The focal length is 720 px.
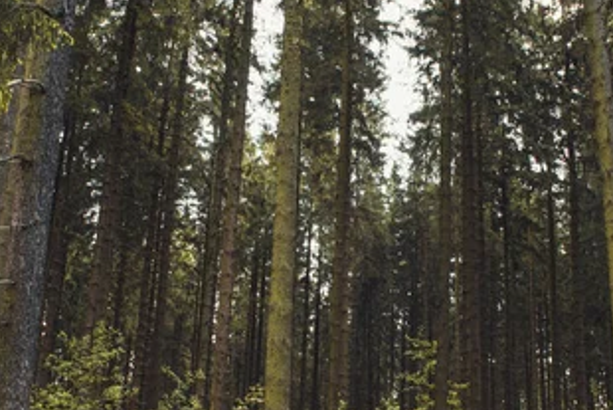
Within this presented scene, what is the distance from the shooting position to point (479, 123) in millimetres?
21328

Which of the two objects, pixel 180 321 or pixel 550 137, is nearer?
pixel 550 137

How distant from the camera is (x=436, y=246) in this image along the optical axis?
34608mm

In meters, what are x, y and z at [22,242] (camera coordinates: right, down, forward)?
(-2.39, 0.32, 6.31)

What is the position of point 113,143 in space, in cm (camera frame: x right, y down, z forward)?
(-452, -144, 1751)

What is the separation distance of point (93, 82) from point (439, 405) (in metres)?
12.6

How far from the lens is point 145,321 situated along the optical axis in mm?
21832

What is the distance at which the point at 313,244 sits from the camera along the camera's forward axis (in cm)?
3939

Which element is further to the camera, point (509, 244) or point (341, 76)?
point (509, 244)

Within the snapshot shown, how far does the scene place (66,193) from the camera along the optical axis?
2265 cm

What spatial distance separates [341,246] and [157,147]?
320 inches

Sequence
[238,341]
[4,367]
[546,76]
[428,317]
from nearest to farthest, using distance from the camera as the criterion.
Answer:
[4,367] < [546,76] < [428,317] < [238,341]

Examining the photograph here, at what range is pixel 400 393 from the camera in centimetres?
4311

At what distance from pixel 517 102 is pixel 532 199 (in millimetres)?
8940

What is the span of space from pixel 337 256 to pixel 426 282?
1326 cm

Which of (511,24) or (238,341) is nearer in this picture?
(511,24)

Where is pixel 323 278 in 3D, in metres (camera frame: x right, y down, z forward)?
(0.96, 3.98, 38.76)

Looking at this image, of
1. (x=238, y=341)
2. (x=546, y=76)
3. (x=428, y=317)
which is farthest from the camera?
(x=238, y=341)

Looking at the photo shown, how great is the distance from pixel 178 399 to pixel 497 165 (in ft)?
44.9

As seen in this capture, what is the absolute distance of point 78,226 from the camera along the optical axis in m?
26.2

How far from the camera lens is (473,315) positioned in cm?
1804

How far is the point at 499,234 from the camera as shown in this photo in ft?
94.7

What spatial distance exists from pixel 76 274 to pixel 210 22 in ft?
51.7
